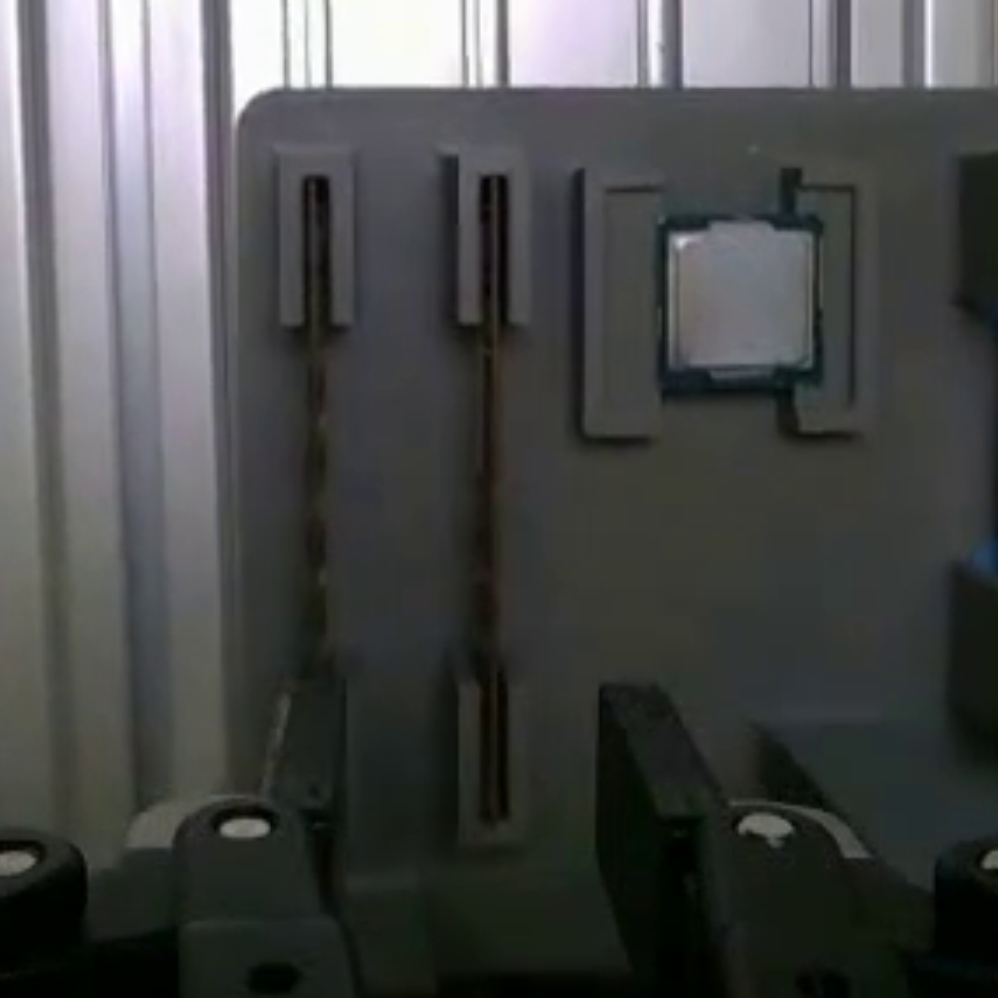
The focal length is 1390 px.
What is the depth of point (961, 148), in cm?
30.4
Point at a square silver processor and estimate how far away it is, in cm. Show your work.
Pixel: (737, 278)
Endpoints: (740, 222), (740, 379)
Apparent span = 379 - 222 = 157 px
Real span ~ 3.4 cm
Distance = focal length * real span / apparent span = 1390 * 3.4 / 157 = 30.1 cm
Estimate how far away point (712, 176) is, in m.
0.299
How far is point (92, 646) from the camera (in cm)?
30.8
